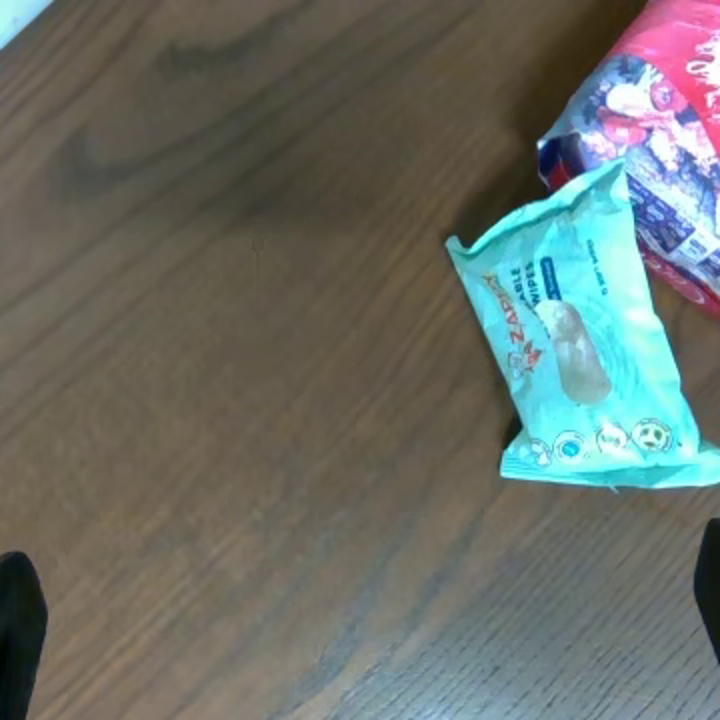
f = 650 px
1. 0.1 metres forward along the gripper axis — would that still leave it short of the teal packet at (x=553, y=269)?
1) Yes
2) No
1
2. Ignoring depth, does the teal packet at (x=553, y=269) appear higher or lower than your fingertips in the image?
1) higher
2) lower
1
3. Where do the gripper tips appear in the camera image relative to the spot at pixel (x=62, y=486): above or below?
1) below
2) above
1
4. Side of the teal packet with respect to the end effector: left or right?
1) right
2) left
1
